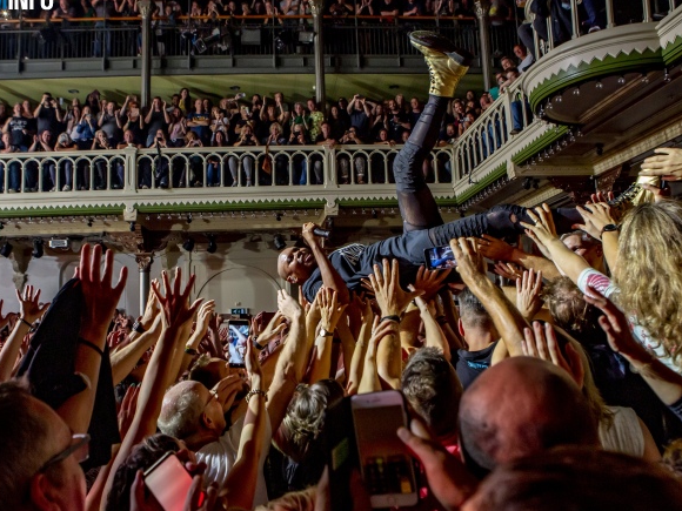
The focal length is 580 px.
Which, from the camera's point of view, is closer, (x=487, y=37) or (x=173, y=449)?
(x=173, y=449)

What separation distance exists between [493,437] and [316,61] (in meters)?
12.0

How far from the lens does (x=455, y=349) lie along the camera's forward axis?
285cm

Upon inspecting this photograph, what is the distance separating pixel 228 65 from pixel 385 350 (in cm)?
1212

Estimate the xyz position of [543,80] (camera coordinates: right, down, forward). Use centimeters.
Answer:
(195, -169, 575)

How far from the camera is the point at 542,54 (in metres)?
6.29

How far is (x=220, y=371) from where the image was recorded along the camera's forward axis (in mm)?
2649

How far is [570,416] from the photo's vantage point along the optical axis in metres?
0.90

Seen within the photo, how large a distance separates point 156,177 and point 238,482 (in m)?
10.1

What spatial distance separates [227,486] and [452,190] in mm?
9846

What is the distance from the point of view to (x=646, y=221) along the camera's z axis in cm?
159

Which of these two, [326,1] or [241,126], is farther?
[326,1]

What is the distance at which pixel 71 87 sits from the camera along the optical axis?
520 inches

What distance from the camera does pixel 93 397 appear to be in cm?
143

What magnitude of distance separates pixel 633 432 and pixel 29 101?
1516cm

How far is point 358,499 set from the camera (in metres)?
0.82

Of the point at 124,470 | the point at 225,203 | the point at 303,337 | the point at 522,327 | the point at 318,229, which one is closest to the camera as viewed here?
the point at 124,470

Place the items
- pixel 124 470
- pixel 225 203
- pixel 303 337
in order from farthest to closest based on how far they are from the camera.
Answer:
pixel 225 203 → pixel 303 337 → pixel 124 470

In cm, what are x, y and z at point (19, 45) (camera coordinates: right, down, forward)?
(-718, -470, 1248)

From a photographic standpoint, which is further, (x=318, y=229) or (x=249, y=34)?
(x=249, y=34)

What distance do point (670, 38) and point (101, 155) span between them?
9.21 metres

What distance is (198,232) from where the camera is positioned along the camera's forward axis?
1220 centimetres

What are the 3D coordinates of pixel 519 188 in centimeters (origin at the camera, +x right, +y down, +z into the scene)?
(280, -106, 935)
